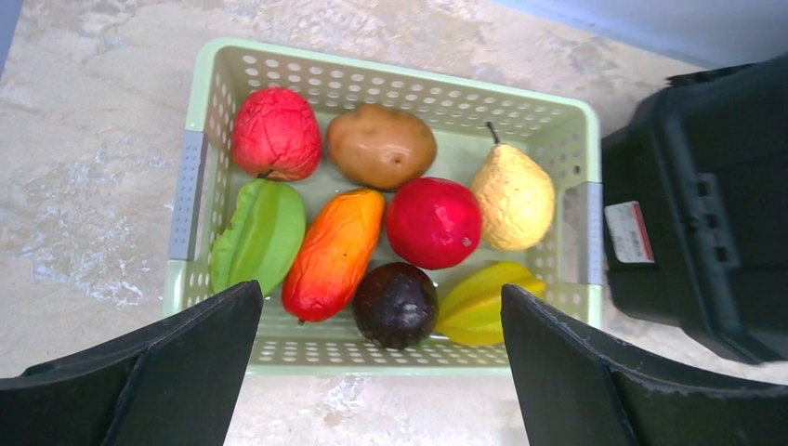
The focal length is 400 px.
Robot, how far forward along the gripper's pointing direction is the green basket seen at 390,79 from your fingertips?

0.19 m.

Gripper pointing at the green basket seen at 390,79 with under 0.03 m of offset from its axis?

Yes.

